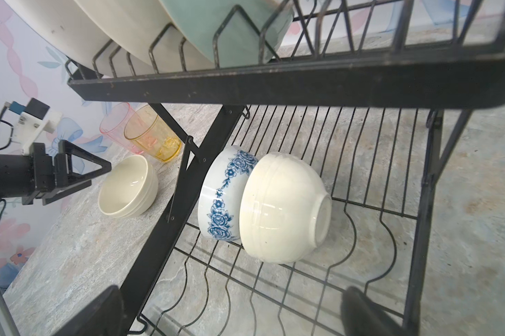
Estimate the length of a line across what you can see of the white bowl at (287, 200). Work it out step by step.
Physical size ≈ 9.7 cm
Edges: (275, 262), (296, 158)
Size in pixels = √((296 − 275)² + (262 − 158)²) = 106 px
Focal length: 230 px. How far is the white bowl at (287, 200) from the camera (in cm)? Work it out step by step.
Distance = focal length × physical size / size in pixels = 230 × 9.7 / 106 = 21.0 cm
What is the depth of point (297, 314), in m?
0.25
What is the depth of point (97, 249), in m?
0.45
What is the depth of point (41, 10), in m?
0.14
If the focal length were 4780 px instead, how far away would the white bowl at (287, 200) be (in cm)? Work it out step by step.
Distance = focal length × physical size / size in pixels = 4780 × 9.7 / 106 = 437.4 cm
